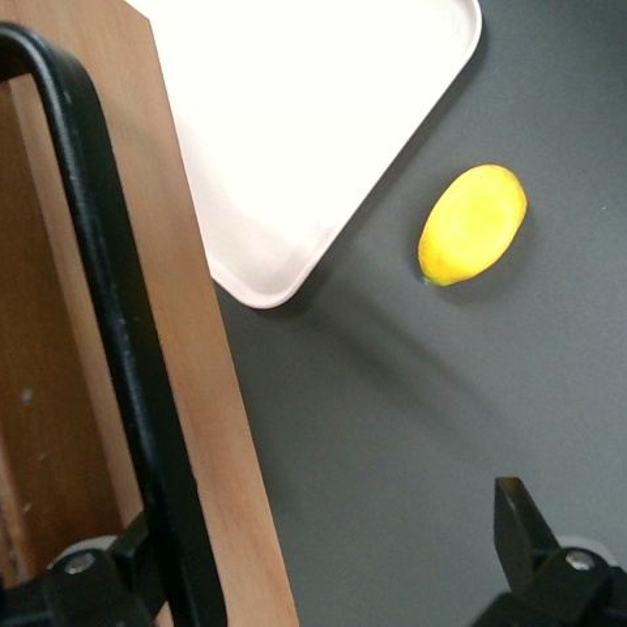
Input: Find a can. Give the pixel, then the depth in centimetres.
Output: No can visible.
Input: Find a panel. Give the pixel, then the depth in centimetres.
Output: <204, 340>, 19 cm
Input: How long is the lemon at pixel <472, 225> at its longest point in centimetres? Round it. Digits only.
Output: 9
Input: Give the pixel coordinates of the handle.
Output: <119, 327>
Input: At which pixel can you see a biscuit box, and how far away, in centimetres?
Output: Not in this picture.
